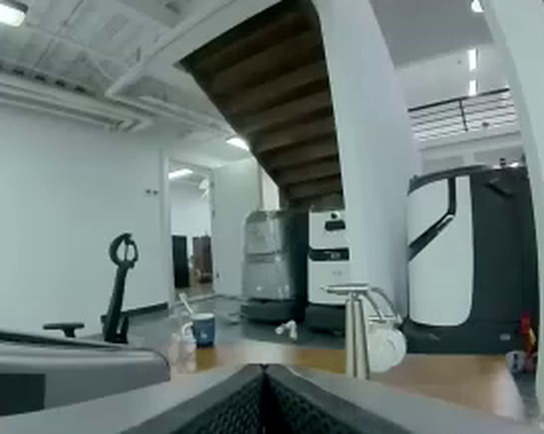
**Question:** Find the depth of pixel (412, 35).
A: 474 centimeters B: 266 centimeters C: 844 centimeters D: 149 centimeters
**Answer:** A

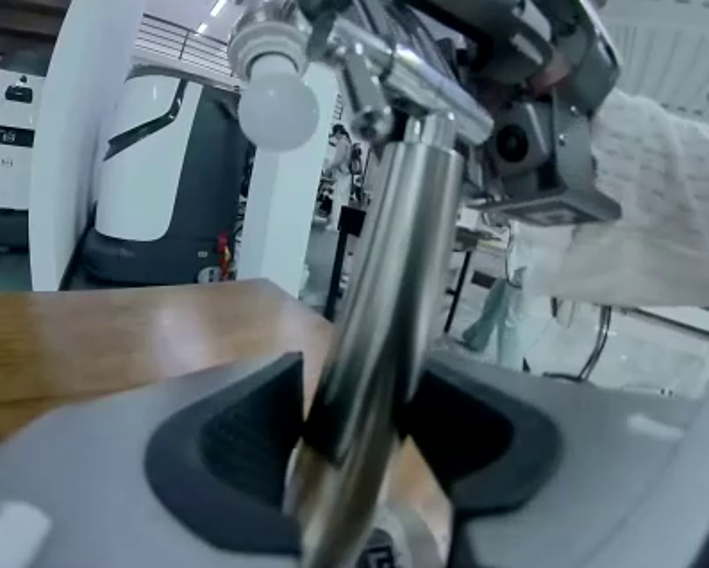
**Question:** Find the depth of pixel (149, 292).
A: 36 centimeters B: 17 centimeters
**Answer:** A

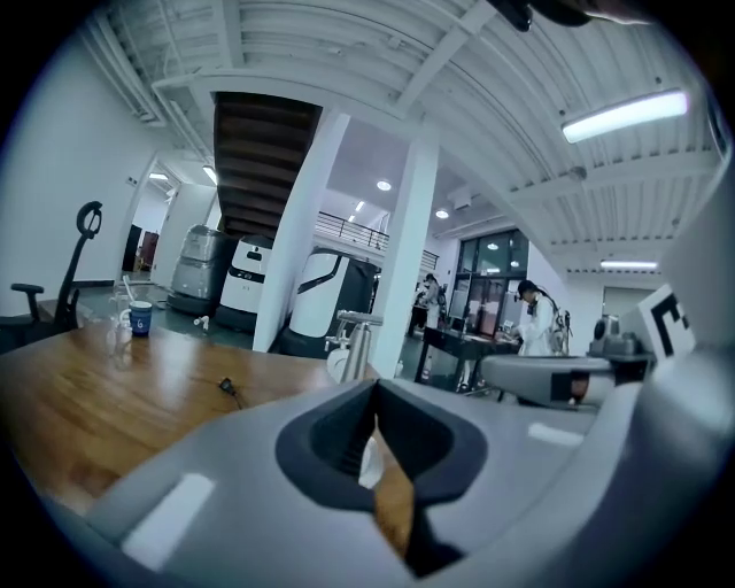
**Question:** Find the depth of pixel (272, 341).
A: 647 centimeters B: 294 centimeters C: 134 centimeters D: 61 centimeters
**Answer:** C

